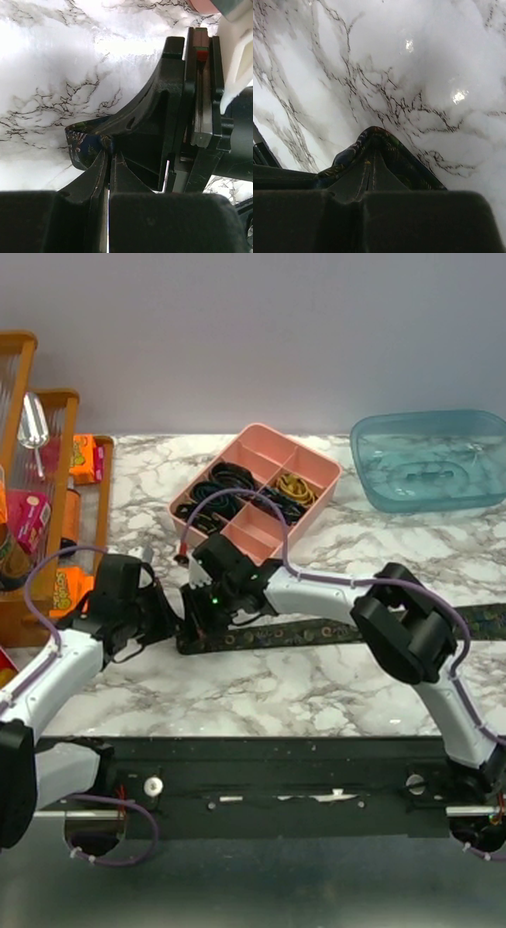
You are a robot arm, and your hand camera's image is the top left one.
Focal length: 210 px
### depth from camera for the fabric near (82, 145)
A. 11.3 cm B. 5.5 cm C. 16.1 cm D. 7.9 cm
C

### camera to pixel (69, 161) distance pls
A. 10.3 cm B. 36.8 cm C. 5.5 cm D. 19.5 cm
D

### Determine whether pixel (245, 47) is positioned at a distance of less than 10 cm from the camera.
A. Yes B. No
A

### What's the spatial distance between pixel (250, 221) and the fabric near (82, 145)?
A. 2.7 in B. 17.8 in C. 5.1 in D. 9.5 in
B

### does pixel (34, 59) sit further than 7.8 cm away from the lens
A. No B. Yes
B

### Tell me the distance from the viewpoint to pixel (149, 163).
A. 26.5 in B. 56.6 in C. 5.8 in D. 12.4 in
C

